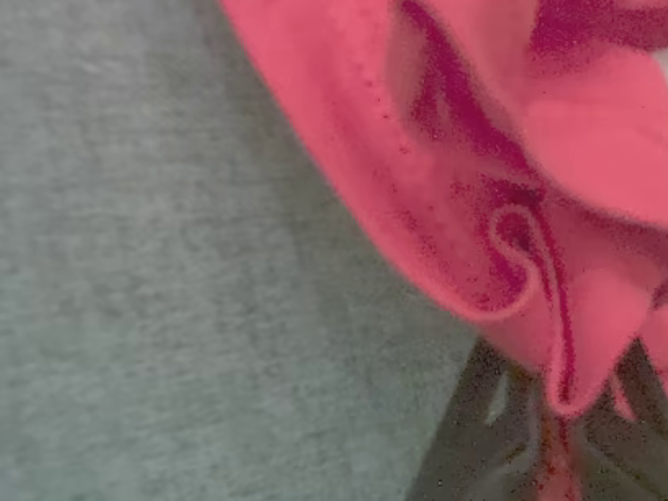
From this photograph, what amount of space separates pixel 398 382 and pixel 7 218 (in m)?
0.057

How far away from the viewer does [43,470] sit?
4.45 inches

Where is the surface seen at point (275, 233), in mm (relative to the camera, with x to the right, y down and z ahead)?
(-8, -2, 125)

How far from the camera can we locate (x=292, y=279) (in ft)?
0.410

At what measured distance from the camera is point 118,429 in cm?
11.6

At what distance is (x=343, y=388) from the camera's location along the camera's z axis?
0.411ft

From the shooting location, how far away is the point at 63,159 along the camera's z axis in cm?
11.8

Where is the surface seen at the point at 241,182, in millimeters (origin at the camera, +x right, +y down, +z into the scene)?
(-13, -10, 124)

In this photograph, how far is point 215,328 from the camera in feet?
0.398

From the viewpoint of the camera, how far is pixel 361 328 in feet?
0.417

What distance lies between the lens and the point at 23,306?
0.115 meters

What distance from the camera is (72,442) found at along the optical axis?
11.4 centimetres

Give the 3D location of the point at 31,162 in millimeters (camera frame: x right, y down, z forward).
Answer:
(-38, -11, 117)
